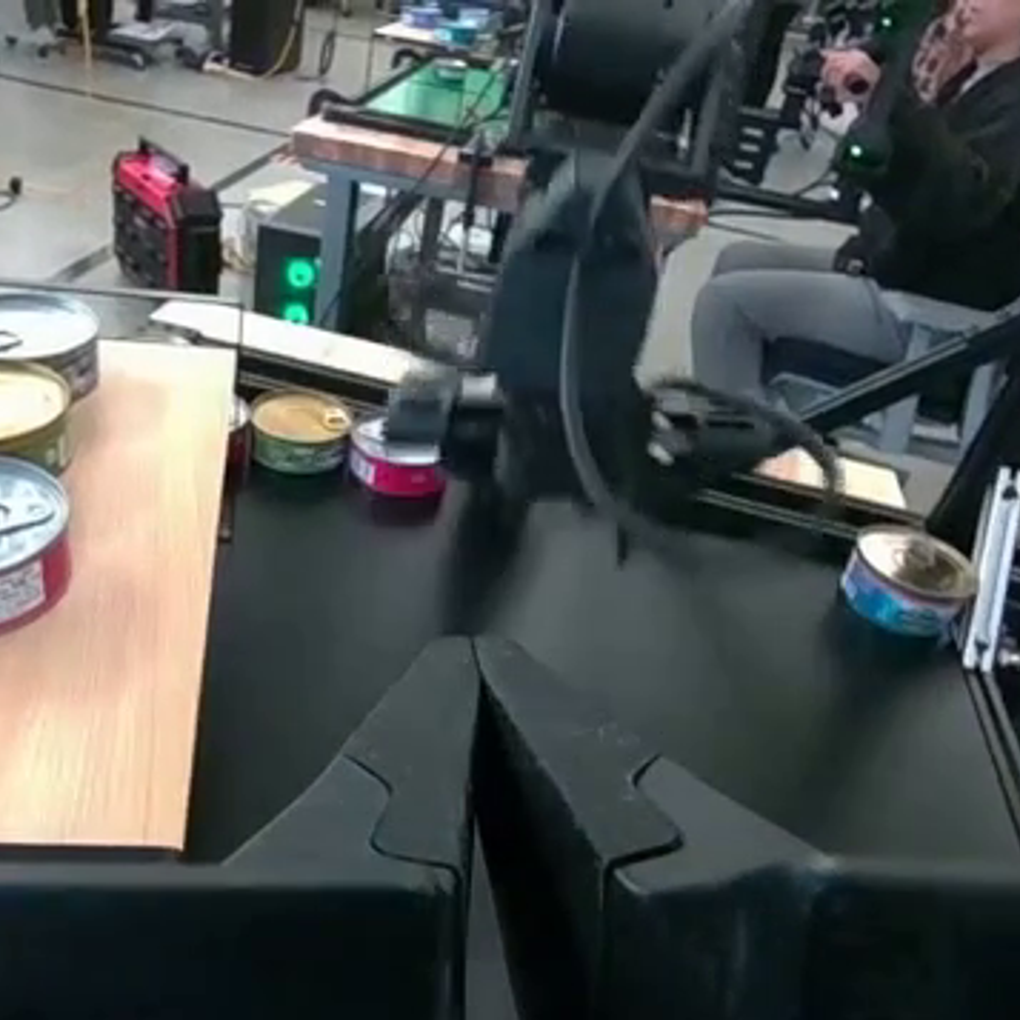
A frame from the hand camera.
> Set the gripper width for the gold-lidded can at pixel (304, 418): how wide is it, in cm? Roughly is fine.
8 centimeters
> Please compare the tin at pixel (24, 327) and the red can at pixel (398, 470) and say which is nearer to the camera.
The tin
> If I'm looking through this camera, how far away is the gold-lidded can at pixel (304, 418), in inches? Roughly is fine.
31 inches
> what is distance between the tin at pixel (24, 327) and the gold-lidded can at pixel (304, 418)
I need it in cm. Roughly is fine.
29 centimeters
